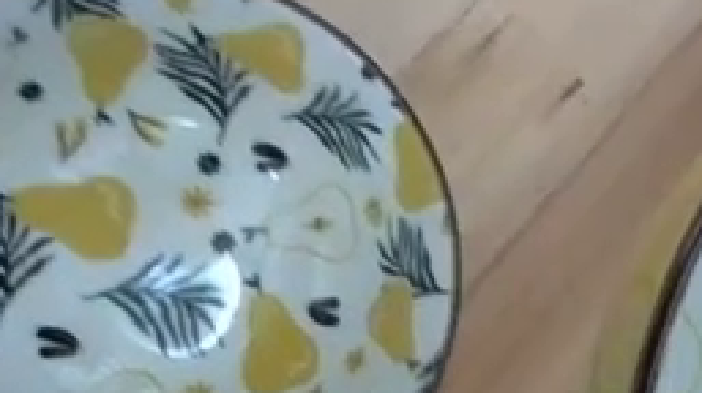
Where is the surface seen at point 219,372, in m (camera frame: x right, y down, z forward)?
(-0.031, 0.043, 0.221)

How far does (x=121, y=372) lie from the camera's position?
0.220 m

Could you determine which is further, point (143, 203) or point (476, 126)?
point (476, 126)

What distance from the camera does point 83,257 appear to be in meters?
0.227

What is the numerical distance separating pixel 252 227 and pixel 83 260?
3.9cm

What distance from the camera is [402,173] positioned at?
19.7cm

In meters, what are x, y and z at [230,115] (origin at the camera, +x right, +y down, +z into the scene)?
(-0.027, -0.018, 0.223)

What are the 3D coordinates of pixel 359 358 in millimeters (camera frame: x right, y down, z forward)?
(2, 37, 203)

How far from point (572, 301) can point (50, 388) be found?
0.439 feet

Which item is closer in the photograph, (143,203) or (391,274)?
(391,274)

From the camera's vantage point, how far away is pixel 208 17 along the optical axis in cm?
19.9

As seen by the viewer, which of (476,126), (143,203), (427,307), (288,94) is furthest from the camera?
(476,126)

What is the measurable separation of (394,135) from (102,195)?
7.6 centimetres

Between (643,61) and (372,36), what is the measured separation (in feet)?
0.268

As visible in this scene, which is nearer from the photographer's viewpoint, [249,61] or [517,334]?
[249,61]

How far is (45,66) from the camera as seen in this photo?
8.20 inches

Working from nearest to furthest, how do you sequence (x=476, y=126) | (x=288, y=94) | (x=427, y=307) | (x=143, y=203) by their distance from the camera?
1. (x=427, y=307)
2. (x=288, y=94)
3. (x=143, y=203)
4. (x=476, y=126)

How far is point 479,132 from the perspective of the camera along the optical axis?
0.254 metres

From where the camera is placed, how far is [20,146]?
0.720 ft

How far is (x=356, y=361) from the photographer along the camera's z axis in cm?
20.3

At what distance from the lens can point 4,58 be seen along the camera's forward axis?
20.3cm
